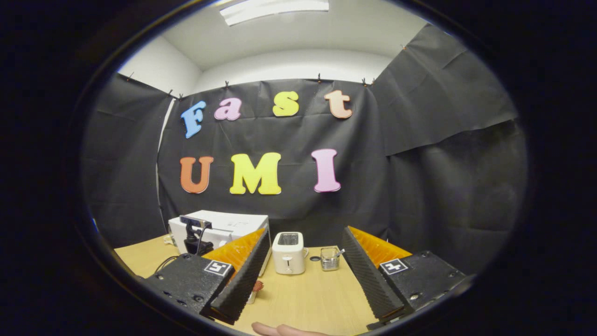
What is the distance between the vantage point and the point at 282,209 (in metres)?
0.906

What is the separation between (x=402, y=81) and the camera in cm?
61.3

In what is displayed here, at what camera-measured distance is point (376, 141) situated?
94.7cm

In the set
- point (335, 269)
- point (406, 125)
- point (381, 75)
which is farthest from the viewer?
point (381, 75)

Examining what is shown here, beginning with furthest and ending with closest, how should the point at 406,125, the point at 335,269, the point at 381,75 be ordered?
the point at 381,75 → the point at 406,125 → the point at 335,269

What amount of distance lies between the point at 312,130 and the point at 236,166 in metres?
0.585

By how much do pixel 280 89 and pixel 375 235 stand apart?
1.474 meters

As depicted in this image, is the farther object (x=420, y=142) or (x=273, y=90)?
(x=273, y=90)

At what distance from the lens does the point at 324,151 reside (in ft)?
3.127

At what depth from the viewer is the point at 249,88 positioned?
41.30 inches

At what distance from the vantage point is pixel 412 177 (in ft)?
2.260

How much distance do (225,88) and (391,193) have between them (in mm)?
1651

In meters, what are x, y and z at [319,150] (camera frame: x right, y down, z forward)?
(0.127, -0.152, 0.956)

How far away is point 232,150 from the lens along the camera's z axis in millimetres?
965

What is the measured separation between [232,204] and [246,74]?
144.4 centimetres

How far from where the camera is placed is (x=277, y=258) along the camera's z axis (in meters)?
0.500

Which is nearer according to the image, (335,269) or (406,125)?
(335,269)

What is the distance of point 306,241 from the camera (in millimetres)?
880

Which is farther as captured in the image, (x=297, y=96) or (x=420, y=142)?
(x=297, y=96)

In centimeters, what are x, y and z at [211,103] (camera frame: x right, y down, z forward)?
(-76.6, -66.3, 100.1)

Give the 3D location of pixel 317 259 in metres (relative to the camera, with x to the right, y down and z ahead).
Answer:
(0.092, 0.521, 0.657)

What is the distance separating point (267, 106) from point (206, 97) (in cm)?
63.4

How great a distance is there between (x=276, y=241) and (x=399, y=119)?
1045mm
